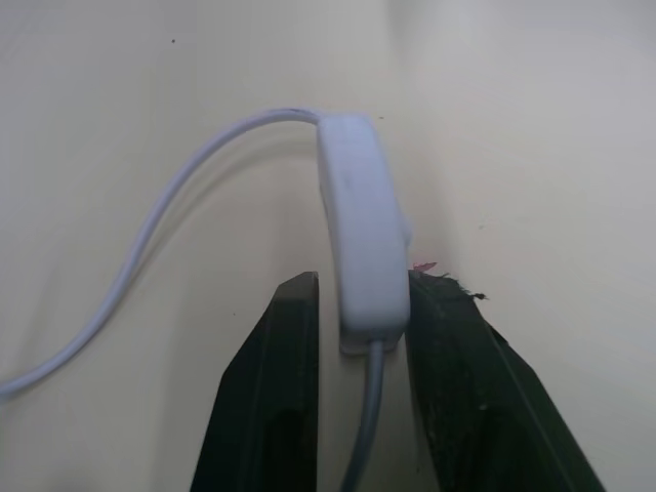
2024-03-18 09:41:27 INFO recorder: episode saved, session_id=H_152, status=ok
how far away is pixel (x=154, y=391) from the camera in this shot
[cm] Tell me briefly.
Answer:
10.7 centimeters from the camera.
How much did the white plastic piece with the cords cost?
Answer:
Can't tell from the photo.
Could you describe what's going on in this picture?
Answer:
Two dark gripper fingers are positioned on either side of a small white plastic piece with a cord coming out of each end. It is over a plain, pale surface with a few tiny dark specks. One cord curves away to the left, while the other runs down between the fingers.
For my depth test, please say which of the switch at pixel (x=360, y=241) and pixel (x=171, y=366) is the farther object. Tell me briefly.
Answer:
That's pixel (x=171, y=366).
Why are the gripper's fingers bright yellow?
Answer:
They aren't yellow; they're dark, nearly black.
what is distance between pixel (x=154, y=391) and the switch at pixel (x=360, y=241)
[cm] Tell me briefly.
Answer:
Estimated: 7.1 centimeters.
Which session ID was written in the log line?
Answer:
H_152
